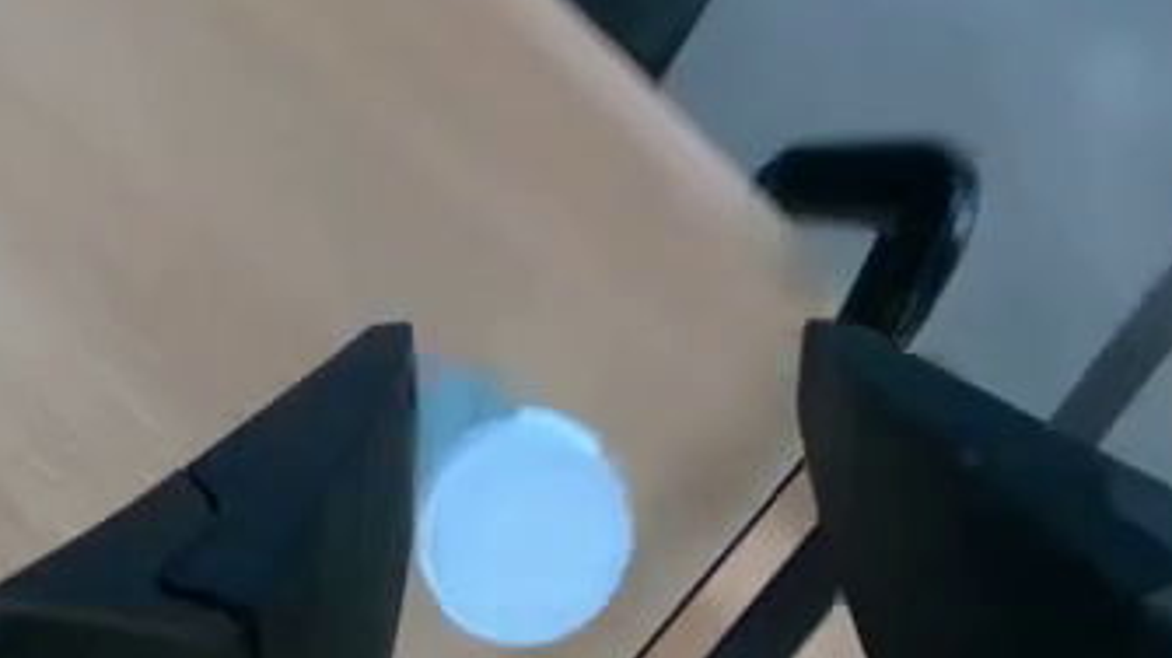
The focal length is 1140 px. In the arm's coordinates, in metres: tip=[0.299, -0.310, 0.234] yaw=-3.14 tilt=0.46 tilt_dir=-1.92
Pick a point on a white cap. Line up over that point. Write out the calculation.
White cap: pixel (523, 505)
Going straight down, the gripper lands at: (496, 314)
Gap right in the picture: about -0.006 m (measured in the arm's xy plane; from this camera angle, the point appears right of the landing spot)
Gap up in the picture: about -0.019 m
Picture right, in the arm's axes = (cos(yaw), sin(yaw)) = (cos(-3.14), sin(-3.14)) = (-1.000, -0.002)
Picture up, in the arm's axes = (-sin(yaw), cos(yaw)) = (0.002, -1.000)
Move = gap right * picture right + gap up * picture up = -0.006 * (-1.000, -0.002) + (-0.019) * (0.002, -1.000) = (0.006, 0.019) m
Goal = tip + move = (0.299, -0.310) + (0.006, 0.019) = (0.305, -0.291) m
Length of the move = sqrt(0.006^2 + 0.019^2) = 0.01992 m
Lined up already (within 0.02 m)? 0.01992 < 0.02, so yes
